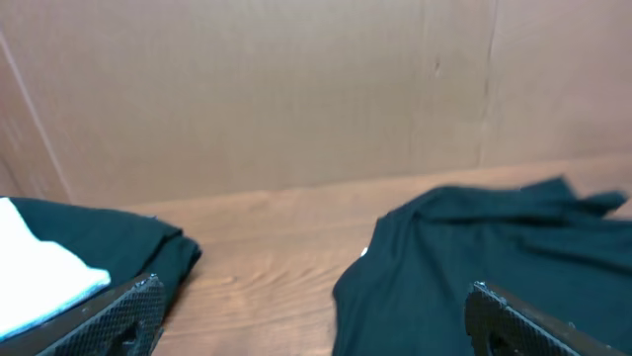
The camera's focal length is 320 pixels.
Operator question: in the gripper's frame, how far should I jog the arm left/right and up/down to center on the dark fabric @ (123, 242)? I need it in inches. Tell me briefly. You'd move 8.5 inches to the left and 5.8 inches down.
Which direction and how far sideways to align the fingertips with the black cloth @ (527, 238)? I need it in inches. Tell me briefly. Maybe 10.8 inches to the right.
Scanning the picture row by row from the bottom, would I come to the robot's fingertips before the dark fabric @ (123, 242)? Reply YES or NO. YES.
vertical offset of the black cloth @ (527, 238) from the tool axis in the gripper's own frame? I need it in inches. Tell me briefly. You'd move 7.0 inches down.
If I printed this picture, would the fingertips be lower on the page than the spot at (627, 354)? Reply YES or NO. NO.
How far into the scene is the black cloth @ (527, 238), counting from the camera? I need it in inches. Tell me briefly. Close to 16.2 inches.
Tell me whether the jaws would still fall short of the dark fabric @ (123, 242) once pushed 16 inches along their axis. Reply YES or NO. NO
